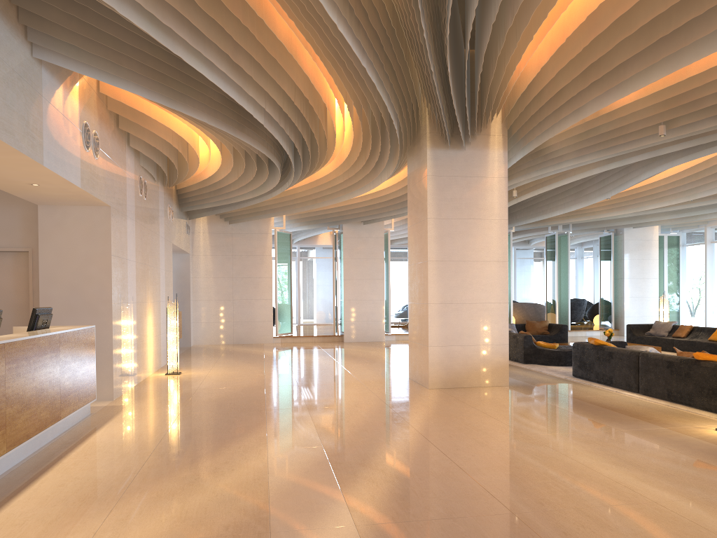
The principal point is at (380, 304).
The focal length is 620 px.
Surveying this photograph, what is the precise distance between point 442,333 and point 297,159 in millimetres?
4735

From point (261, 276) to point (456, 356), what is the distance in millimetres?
10382

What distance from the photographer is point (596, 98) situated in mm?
7227

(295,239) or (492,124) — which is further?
(295,239)

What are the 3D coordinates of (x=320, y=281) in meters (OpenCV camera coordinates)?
(-2.50, -0.96, 26.07)

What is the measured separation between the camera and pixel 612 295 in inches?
807

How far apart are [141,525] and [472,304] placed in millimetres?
6302

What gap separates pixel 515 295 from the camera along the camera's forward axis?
27458 millimetres

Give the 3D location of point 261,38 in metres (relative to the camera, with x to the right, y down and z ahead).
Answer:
(-1.15, -2.59, 6.03)

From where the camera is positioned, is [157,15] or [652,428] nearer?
[157,15]

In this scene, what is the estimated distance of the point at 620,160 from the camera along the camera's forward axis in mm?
10286

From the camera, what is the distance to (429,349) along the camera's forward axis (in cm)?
911

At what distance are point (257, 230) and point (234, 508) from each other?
49.0 feet

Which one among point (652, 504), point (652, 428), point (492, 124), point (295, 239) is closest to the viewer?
point (652, 504)

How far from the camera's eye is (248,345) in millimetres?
17851

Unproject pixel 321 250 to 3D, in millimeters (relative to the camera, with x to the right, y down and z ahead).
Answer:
(-2445, -2283, 26052)

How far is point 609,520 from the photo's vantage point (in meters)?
3.75

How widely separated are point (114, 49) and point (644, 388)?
739cm

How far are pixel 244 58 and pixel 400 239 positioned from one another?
18811 millimetres

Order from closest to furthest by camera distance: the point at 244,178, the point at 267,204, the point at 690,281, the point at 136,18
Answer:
the point at 136,18
the point at 244,178
the point at 267,204
the point at 690,281

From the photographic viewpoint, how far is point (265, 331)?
18377 mm

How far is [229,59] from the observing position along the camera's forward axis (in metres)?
6.23

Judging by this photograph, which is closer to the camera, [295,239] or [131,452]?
[131,452]
